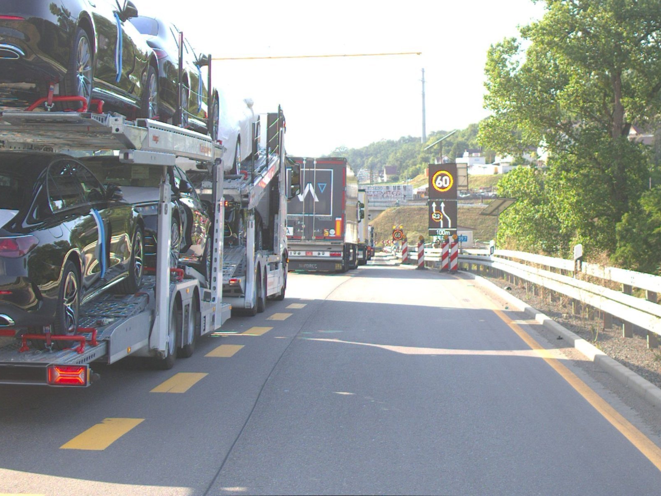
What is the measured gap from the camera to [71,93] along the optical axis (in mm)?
10430

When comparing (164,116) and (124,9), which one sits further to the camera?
(164,116)

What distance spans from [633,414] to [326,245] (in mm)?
38030

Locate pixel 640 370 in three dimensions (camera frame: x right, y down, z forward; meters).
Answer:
(3.13, 1.23, 14.30)

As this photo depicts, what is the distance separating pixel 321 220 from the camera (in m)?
49.2

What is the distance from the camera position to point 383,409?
11.6 m

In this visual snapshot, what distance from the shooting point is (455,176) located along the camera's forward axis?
67.1m

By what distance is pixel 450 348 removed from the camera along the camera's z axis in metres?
17.7

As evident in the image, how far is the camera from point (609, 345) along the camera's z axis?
17.5 meters

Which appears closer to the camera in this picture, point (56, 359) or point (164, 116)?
point (56, 359)

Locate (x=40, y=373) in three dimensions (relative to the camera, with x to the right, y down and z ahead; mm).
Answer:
(-2417, 1037, 11785)

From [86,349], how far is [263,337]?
8467 mm

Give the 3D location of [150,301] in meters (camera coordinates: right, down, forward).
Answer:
(-1.71, 0.50, 13.44)

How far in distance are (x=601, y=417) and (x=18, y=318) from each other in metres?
4.77

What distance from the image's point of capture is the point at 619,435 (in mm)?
10446

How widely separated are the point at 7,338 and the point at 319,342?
24.8 feet

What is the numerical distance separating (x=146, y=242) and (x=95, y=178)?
353 cm

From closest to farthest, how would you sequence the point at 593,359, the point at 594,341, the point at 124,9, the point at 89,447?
the point at 89,447, the point at 124,9, the point at 593,359, the point at 594,341

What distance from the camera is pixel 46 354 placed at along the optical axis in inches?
404

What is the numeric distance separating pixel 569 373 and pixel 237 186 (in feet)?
25.8

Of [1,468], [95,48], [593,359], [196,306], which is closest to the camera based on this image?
[1,468]

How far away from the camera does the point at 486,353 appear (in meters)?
17.2
